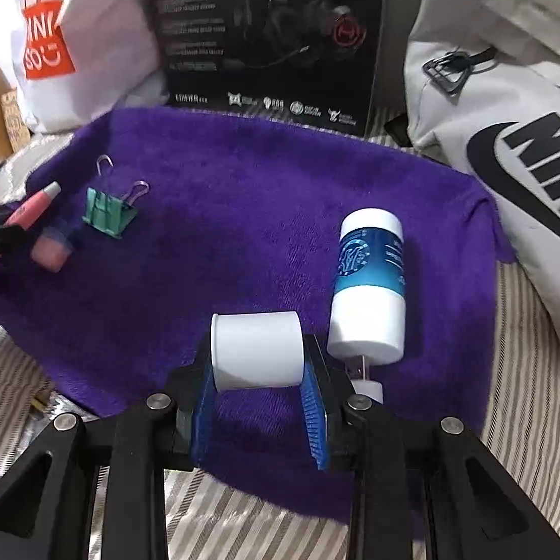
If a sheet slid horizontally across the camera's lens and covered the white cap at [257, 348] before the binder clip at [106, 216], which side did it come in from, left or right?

Right.

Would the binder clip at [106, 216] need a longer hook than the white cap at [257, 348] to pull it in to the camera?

Yes.

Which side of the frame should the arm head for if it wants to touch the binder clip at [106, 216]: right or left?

Left.

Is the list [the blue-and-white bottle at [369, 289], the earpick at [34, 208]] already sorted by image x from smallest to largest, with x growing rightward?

No.

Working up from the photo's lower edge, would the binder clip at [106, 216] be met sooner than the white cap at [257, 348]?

No.

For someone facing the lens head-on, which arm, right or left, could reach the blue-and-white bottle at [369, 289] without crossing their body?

Left.

